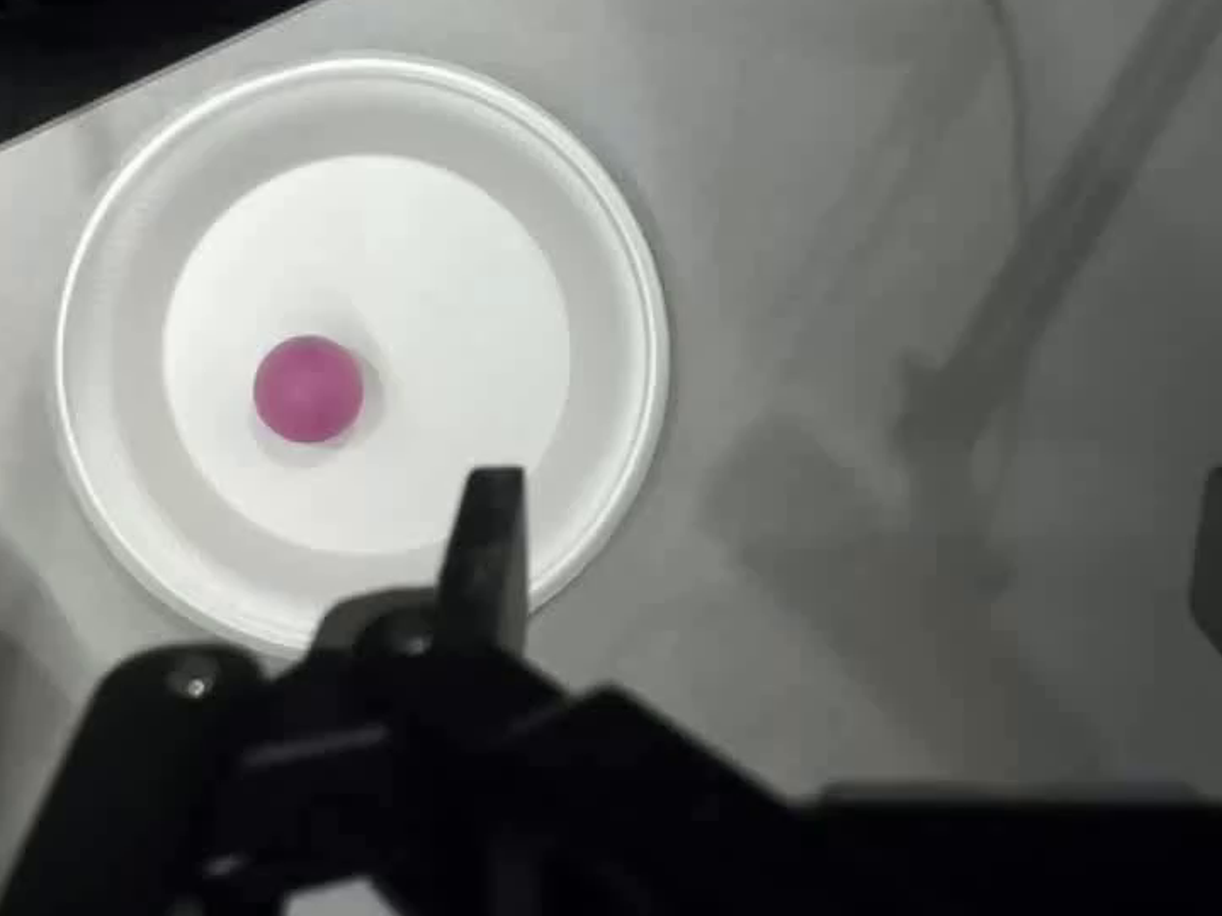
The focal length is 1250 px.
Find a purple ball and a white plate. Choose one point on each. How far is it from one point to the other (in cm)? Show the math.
Purple ball: at (311, 373), depth ≈ 44.0 cm
White plate: at (364, 206), depth ≈ 47.0 cm
Difference across the image ≈ 6.4 cm
Depth difference = 47.0 - 44.0 = 3.0 cm
Straight-line distance = √(difference across the image² + depth difference²) = √(6.4² + 3.0²) = 7.1 cm
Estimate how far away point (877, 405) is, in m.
0.530
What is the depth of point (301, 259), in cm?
46.6
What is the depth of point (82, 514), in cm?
46.0
